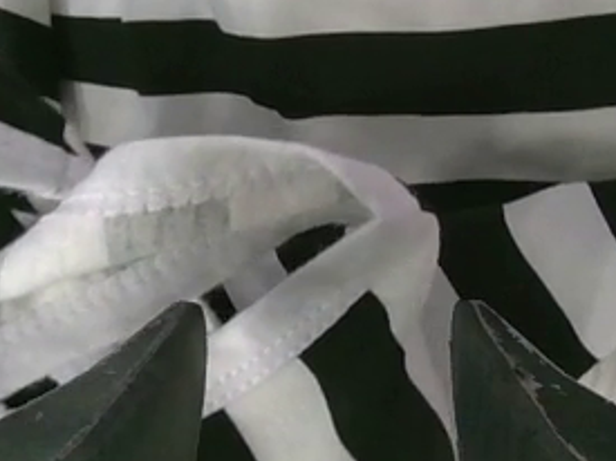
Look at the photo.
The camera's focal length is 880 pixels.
**Question:** Where along the depth axis is the spot at pixel x=144, y=113, counting from the camera? Tell me briefly.
**Answer:** Close to 24.2 centimetres.

**Question:** Estimate the camera's range to the spot at pixel x=133, y=171. Tell me briefly.
**Answer:** 14.2 centimetres from the camera.

**Question:** How far away does the spot at pixel x=334, y=258 sit from the point where this was shot? Answer in a sentence.
**Answer:** I'd estimate 15.6 centimetres.

**Question:** Let me check the distance from the spot at pixel x=411, y=332 to the spot at pixel x=133, y=171. Tell me briefly.
**Answer:** Looks like 6.0 centimetres.

**Question:** How much greater is the camera distance to the spot at pixel x=332, y=168 than to the spot at pixel x=36, y=426? Answer in a sentence.
**Answer:** I'd say 5.3 centimetres.

**Question:** depth from camera for the spot at pixel x=411, y=332
Answer in a sentence.
**Answer:** It's 16.6 centimetres away.

**Question:** So is the spot at pixel x=482, y=160 further from the camera than 50 centimetres, would you say?
**Answer:** No.

